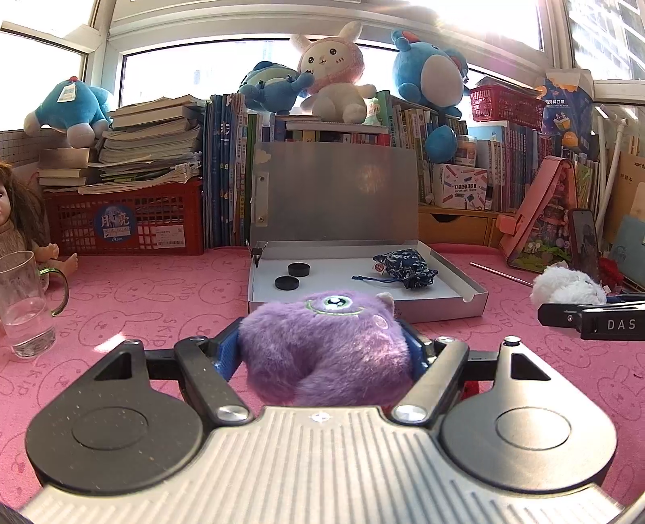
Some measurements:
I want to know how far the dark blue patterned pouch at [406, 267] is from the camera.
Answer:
42.8 centimetres.
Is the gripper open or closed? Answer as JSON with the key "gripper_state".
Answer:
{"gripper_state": "open"}
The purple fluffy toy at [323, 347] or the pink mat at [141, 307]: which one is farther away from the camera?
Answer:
The pink mat.
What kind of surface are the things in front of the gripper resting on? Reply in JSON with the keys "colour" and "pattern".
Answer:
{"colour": "pink", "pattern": "cartoon rabbit outlines"}
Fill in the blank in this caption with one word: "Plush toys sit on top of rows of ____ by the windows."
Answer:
Books
